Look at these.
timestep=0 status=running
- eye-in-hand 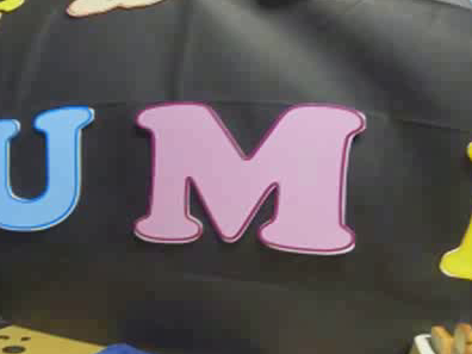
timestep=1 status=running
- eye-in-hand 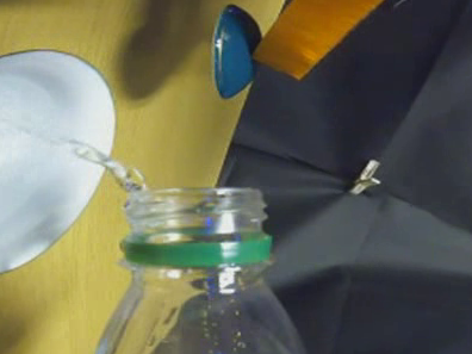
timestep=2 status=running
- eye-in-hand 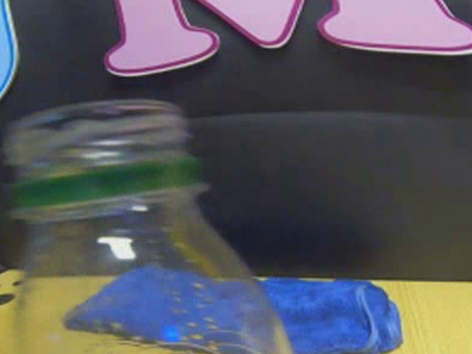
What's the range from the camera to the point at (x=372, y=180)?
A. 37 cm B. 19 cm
A
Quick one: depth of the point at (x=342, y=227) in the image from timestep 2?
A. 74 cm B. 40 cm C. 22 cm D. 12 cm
B
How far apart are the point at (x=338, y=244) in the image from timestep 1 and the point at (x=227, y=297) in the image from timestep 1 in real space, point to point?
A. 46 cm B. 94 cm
B
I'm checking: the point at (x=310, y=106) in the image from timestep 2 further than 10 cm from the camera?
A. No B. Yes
B
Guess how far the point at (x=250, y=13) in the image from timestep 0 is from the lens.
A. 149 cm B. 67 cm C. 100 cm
B
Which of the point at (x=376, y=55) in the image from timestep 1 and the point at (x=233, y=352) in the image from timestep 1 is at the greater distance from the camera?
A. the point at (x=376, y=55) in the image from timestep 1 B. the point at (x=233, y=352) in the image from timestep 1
A
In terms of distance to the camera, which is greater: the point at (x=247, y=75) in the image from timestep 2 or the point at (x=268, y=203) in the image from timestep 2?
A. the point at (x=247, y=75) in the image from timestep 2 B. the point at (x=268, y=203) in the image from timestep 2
B
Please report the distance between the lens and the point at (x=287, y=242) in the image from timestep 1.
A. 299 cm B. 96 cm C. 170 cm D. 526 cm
B
